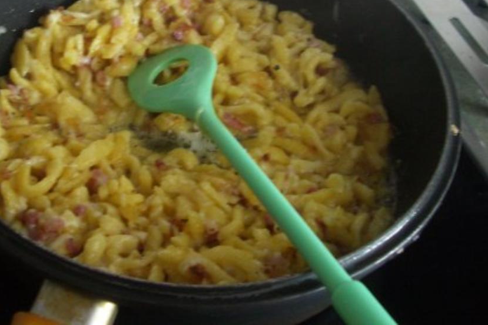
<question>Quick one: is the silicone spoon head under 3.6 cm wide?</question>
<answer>no</answer>
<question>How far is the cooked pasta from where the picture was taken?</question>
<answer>53.7 cm</answer>
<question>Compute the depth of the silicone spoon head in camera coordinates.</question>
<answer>57.2 cm</answer>
